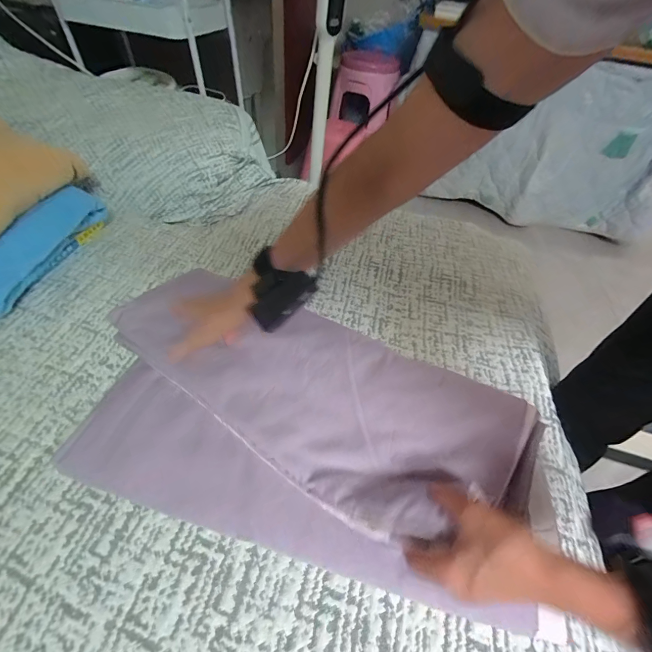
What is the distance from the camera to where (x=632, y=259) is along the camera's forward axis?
5.982 feet

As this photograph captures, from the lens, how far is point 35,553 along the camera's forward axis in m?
0.342

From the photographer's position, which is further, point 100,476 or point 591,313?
point 591,313

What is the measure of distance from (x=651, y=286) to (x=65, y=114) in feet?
8.815

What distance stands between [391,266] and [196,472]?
517 mm

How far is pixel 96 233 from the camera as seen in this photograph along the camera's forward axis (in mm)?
695

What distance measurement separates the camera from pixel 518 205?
1702 millimetres

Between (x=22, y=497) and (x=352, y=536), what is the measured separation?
37.8 cm

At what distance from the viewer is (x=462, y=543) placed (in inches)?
10.25

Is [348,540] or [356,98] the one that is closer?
[348,540]

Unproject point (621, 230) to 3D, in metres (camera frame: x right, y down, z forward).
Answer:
(1.432, -0.464, 1.577)

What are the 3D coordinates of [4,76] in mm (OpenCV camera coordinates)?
(-866, -674, 877)

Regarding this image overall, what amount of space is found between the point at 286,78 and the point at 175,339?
1755mm

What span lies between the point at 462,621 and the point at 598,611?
6.92 inches

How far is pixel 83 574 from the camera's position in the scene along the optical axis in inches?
13.04

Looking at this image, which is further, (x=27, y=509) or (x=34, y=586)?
(x=27, y=509)

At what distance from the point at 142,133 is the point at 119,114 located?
96 millimetres

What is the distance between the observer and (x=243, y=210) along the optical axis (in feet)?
2.605

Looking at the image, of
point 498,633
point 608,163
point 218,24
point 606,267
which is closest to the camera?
point 498,633

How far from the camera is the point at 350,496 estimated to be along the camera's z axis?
347 millimetres

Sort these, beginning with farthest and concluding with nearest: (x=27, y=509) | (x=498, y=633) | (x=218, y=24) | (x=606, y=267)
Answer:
(x=606, y=267), (x=218, y=24), (x=27, y=509), (x=498, y=633)

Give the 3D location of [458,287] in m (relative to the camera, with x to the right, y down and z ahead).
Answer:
(0.265, -0.076, 0.650)

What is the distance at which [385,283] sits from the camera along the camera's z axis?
650 millimetres
